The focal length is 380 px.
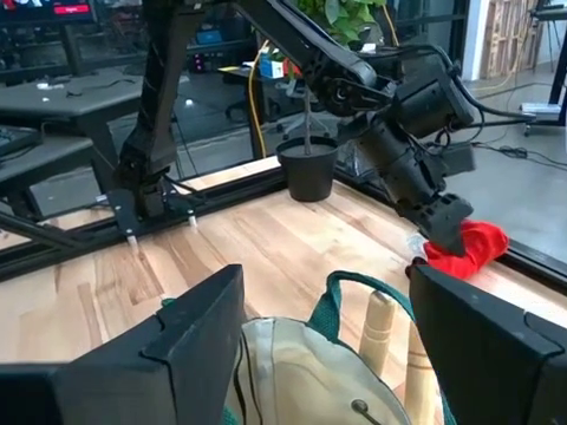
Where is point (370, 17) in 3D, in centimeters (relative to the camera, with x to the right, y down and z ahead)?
(13.6, -30.6, 59.0)

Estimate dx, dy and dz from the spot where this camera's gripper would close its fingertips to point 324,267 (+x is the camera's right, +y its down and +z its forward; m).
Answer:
(0.045, 0.061, 0.444)

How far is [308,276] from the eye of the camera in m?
0.536

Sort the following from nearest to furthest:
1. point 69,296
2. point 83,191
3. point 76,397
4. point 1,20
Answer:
point 76,397 → point 69,296 → point 1,20 → point 83,191

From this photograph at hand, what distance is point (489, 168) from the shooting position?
9.723 ft

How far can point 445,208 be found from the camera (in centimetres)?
42.2

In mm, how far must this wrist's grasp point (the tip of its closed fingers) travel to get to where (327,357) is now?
153

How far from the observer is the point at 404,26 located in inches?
184.73

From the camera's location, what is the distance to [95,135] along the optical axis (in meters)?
1.039

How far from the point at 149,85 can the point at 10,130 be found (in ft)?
2.445

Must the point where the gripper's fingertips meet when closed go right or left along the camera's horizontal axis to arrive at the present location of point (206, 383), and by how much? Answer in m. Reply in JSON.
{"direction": "left", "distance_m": 0.029}

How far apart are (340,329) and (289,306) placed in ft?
0.246

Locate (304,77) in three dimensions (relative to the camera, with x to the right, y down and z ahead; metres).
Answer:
(0.025, -0.159, 0.448)

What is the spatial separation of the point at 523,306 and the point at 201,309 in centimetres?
48.5

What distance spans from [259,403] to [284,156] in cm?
49.1

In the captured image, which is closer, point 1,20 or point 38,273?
point 38,273

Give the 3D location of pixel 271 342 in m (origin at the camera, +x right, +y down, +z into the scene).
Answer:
(-0.008, 0.090, 0.263)

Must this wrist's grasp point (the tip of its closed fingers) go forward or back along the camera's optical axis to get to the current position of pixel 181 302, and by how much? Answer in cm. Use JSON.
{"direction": "back", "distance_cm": 3.0}

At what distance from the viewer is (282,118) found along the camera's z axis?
4.043 metres

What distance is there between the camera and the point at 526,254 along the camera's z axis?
0.506 meters

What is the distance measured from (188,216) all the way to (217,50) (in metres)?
3.220

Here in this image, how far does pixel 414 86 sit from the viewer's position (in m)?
0.414

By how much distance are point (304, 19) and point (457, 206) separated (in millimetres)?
282

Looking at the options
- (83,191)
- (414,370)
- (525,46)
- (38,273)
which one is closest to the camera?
(414,370)

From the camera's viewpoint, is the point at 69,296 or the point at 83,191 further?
the point at 83,191

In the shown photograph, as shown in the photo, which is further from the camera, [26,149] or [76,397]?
[26,149]

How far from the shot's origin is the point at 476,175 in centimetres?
286.7
